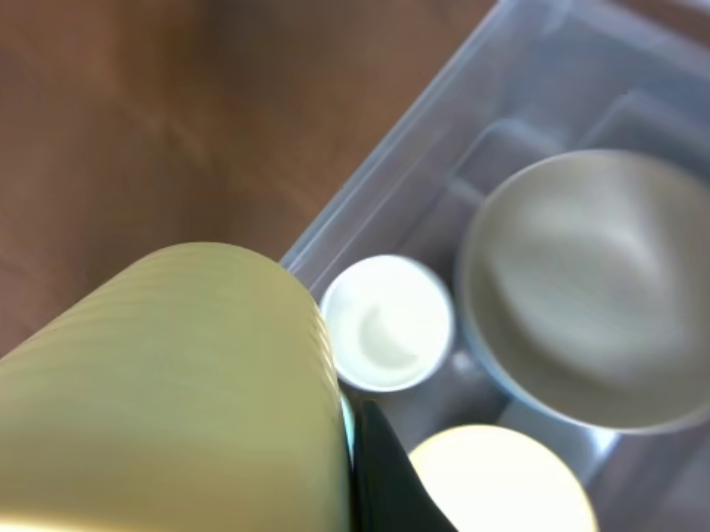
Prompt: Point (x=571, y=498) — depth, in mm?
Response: Point (x=571, y=498) is at a depth of 287 mm.

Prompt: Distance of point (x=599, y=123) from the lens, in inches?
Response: From the lens, point (x=599, y=123) is about 13.3 in away.

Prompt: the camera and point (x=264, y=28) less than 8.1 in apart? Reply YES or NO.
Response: NO.

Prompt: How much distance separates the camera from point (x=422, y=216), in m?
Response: Point (x=422, y=216) is at a depth of 0.406 m.

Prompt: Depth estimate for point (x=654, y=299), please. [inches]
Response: From the lens, point (x=654, y=299) is about 12.8 in away.

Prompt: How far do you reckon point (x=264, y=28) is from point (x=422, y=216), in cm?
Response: From point (x=264, y=28) to point (x=422, y=216) it is 25.4 cm.

